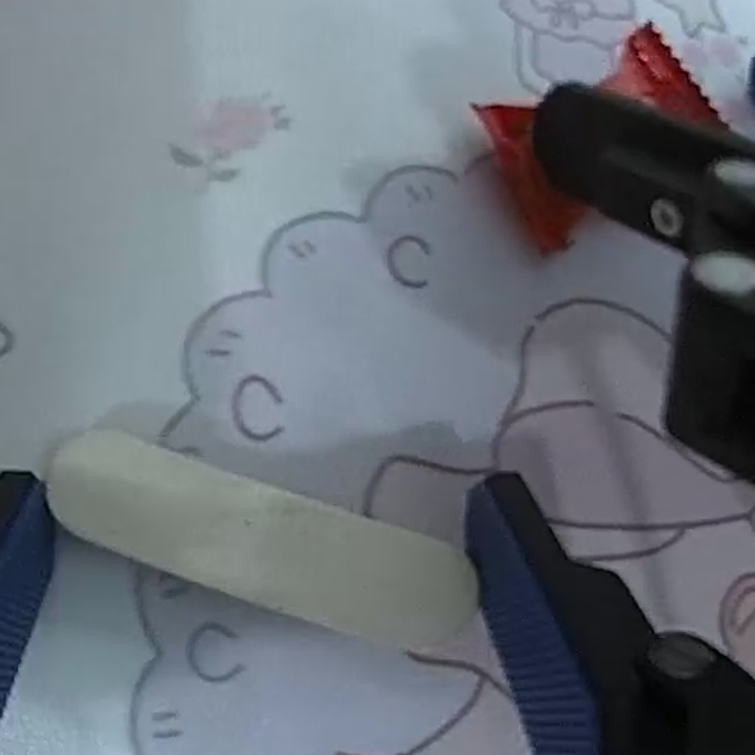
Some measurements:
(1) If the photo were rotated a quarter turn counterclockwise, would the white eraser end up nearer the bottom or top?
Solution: Bottom
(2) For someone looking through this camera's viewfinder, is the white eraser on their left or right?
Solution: Left
